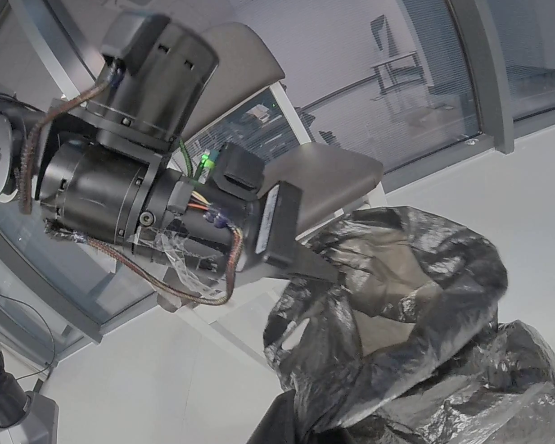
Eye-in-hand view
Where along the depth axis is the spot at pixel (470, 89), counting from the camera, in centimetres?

About 82.8 centimetres

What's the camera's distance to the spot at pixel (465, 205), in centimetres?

About 70.4 centimetres

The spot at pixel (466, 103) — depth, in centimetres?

About 86.4 centimetres

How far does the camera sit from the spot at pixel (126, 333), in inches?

About 51.5 inches

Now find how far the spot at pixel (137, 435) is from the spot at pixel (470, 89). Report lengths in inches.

About 81.9 inches

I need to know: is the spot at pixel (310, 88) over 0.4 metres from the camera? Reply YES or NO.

YES

